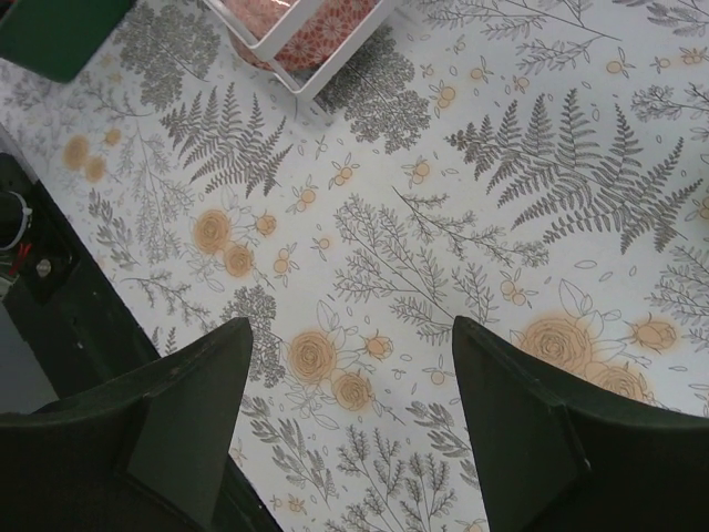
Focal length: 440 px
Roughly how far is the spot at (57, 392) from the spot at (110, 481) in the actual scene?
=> 0.460 m
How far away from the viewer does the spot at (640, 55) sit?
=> 0.277 m
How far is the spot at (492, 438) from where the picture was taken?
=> 0.107 m
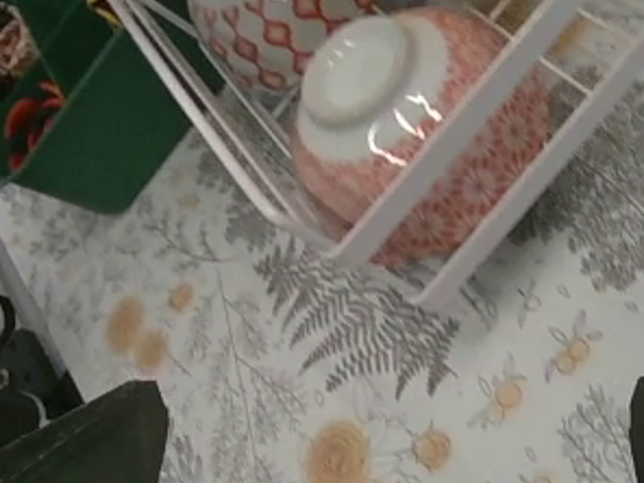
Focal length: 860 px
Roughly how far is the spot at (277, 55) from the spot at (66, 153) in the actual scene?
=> 0.188 m
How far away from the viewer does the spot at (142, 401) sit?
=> 0.139 m
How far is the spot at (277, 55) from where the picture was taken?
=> 0.441 m
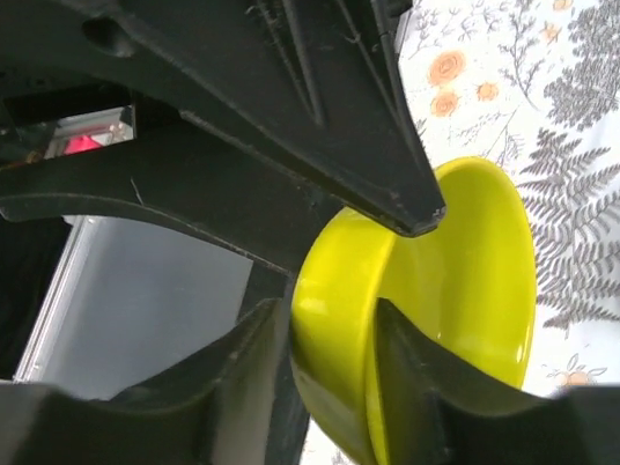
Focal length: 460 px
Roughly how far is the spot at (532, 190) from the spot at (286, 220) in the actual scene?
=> 0.246 m
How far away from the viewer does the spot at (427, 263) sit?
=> 0.173 m
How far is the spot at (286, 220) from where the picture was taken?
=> 0.169 m
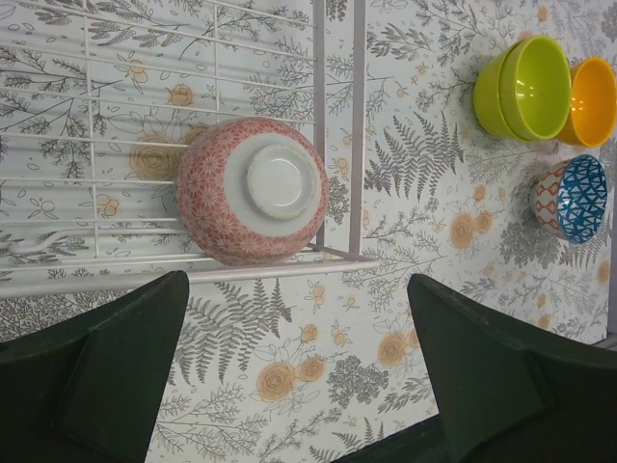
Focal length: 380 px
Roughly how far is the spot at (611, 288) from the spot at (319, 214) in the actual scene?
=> 0.670 m
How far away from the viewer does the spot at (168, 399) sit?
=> 0.328 m
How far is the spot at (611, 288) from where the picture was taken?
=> 0.659 m
